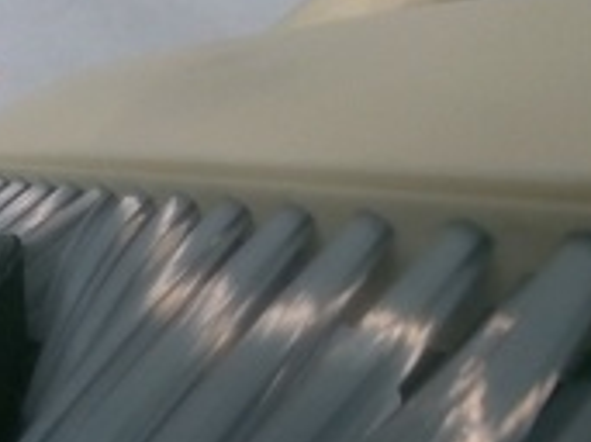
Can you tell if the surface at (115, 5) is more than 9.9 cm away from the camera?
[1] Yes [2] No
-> [1]
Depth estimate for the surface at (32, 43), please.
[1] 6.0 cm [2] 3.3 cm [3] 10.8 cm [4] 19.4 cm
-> [4]
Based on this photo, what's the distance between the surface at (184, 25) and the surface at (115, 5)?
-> 2.1 cm
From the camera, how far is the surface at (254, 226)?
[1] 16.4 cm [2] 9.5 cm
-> [2]
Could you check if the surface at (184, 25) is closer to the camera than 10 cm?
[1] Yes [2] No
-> [2]
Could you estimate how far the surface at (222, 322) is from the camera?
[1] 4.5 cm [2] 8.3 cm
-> [2]
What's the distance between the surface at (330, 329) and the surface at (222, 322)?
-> 1.2 cm
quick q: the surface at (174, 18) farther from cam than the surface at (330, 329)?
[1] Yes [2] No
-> [1]
